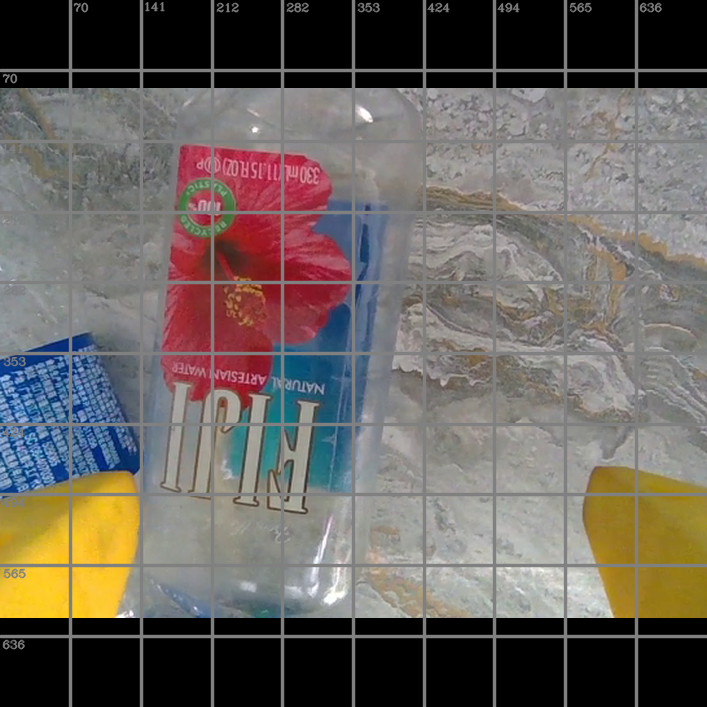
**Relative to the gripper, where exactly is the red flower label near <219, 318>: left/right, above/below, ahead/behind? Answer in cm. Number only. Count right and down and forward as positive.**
-3.0, -2.4, 2.7

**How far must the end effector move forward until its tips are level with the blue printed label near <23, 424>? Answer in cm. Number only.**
2.4

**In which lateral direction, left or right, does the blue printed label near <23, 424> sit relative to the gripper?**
left

